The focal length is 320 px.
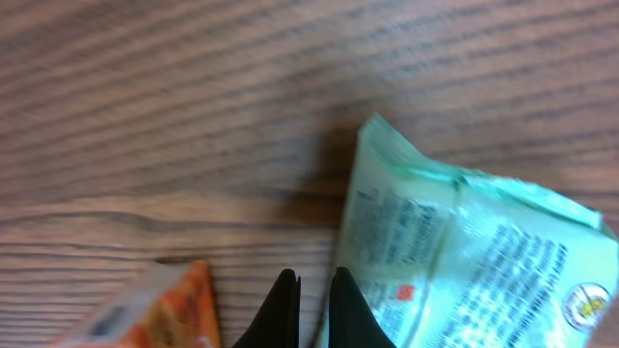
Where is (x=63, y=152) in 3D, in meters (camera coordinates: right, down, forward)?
(-0.101, -0.009, 0.127)

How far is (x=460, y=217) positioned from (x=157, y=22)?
4.77 inches

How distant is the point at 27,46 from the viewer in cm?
12.2

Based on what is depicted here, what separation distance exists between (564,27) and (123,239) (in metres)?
0.18

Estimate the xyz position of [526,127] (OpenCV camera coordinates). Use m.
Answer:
(0.073, -0.016, 0.105)

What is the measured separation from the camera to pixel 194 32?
4.44 inches

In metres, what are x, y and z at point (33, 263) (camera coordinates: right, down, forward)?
(-0.123, 0.039, 0.138)

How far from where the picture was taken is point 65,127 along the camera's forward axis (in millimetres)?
125

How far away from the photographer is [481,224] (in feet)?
0.27

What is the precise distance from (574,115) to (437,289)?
7.4cm

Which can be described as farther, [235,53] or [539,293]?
[235,53]

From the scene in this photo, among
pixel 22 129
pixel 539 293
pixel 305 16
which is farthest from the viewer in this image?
pixel 22 129

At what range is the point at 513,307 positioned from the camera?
0.09m

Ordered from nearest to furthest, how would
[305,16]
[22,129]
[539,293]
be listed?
[539,293]
[305,16]
[22,129]

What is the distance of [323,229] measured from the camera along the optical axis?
0.12 m

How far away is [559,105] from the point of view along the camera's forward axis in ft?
0.34

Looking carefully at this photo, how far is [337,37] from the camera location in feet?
0.35

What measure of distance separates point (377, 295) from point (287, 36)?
0.09 meters

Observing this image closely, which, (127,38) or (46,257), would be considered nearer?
(127,38)

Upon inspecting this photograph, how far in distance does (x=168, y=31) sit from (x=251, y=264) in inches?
3.67

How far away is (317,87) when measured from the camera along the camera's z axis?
0.11 meters

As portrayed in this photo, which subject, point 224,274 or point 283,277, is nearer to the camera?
point 283,277
